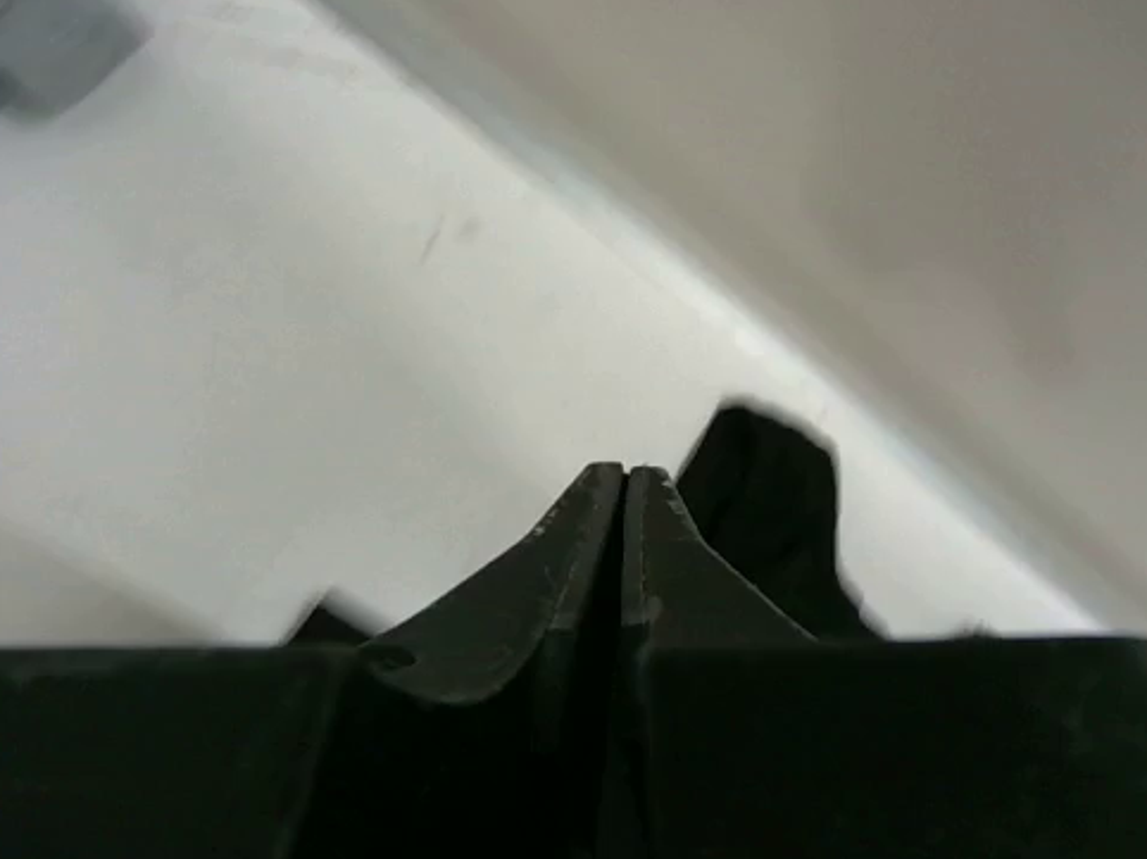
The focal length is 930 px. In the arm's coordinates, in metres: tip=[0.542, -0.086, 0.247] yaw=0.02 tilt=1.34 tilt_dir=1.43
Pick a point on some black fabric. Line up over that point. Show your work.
Black fabric: pixel (760, 479)
Where the gripper would land: (258, 644)
Error right in the picture ≈ 0.222 m
Error up in the picture ≈ 0.097 m
Picture right, in the arm's axes = (cos(yaw), sin(yaw)) = (cos(0.02), sin(0.02)) = (1.000, 0.020)
Picture up, in the arm's axes = (-sin(yaw), cos(yaw)) = (-0.020, 1.000)
Move = error right × picture right + error up × picture up = 0.222 × (1.000, 0.020) + 0.097 × (-0.020, 1.000) = (0.220, 0.101) m
New position = tip + move = (0.542, -0.086) + (0.220, 0.101) = (0.762, 0.015) m
Length of the move = √(0.220² + 0.101²) = 0.242 m
Lined up before moving (within 0.02 m)? 0.242 ≥ 0.02, so no
